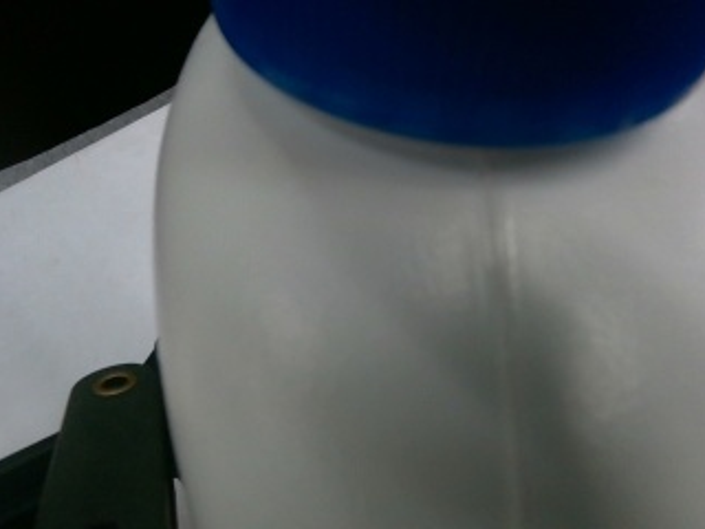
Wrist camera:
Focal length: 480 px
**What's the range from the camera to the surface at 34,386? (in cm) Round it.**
Approximately 25 centimetres.

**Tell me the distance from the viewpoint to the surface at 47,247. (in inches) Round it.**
The surface at 47,247 sits about 12 inches away.

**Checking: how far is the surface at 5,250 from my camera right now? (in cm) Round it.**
That's 31 centimetres.

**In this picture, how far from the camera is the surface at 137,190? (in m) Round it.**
Roughly 0.35 metres from the viewpoint.

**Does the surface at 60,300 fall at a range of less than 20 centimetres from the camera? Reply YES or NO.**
NO

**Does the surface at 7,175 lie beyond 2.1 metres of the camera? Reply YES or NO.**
NO

